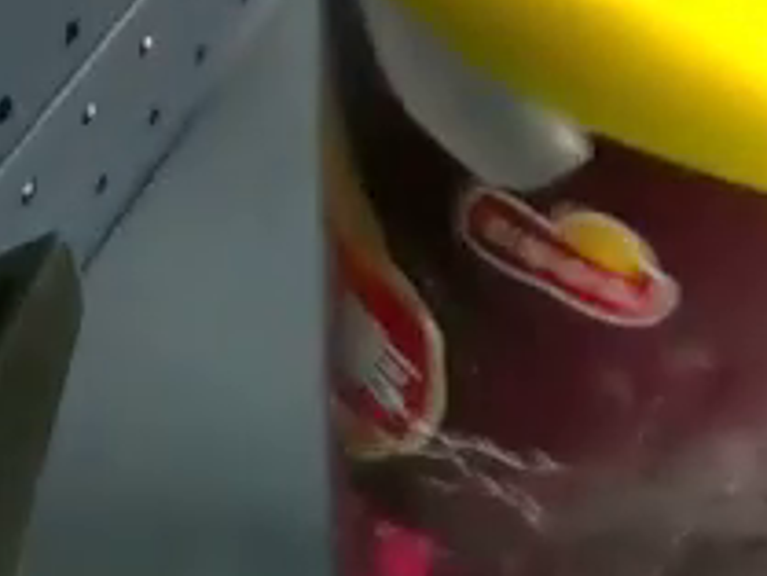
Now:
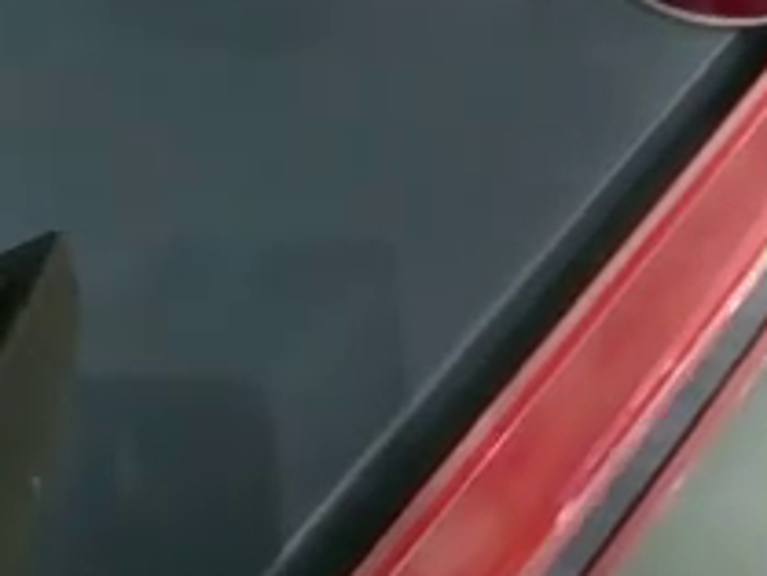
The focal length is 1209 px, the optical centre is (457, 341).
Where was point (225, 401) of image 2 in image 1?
out of view
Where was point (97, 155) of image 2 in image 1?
out of view
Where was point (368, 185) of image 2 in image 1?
out of view
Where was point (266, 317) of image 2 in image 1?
out of view
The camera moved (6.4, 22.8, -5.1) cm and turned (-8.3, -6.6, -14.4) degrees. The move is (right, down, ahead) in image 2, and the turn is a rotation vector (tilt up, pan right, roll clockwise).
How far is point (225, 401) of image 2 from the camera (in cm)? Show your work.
In image 1: out of view, so can't triangulate
Depth by eye ≈ 21.0 cm
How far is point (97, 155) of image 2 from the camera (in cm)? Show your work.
In image 1: out of view, so can't triangulate
Depth by eye ≈ 23.1 cm
